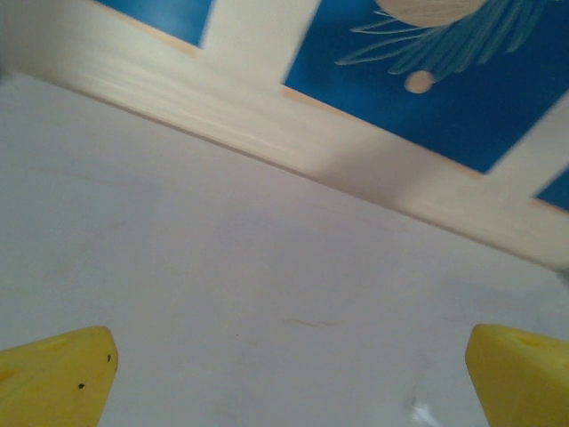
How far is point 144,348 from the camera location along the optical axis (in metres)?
0.29

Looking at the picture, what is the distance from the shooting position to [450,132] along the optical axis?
0.58 m

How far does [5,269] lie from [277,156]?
0.41 metres

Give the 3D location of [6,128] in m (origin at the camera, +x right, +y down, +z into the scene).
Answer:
(-0.322, -0.098, 0.400)

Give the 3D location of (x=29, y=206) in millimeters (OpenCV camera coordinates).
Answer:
(-251, -6, 340)

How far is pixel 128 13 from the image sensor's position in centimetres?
45.5

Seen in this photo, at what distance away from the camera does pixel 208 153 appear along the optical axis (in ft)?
1.76

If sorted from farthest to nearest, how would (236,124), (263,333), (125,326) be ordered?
1. (236,124)
2. (263,333)
3. (125,326)

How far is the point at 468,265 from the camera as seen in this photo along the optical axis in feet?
2.08

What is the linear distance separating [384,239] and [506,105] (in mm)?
290

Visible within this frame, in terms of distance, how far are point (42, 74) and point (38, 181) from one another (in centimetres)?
22.9

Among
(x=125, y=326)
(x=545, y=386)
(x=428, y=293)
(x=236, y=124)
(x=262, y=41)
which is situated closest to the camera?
(x=545, y=386)

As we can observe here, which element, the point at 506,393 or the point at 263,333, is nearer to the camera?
the point at 506,393

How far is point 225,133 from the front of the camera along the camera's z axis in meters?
0.57

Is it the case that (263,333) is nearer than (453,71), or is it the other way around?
(263,333)

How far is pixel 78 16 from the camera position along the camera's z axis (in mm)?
454

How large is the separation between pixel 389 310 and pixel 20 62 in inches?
24.12

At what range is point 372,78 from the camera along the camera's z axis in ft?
1.71

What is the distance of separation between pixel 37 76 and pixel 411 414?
2.125 feet

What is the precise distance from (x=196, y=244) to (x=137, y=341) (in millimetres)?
130

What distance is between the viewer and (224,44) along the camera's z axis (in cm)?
48.3

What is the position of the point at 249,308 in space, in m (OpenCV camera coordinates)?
(-0.037, 0.100, 0.366)

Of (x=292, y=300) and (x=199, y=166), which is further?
(x=199, y=166)
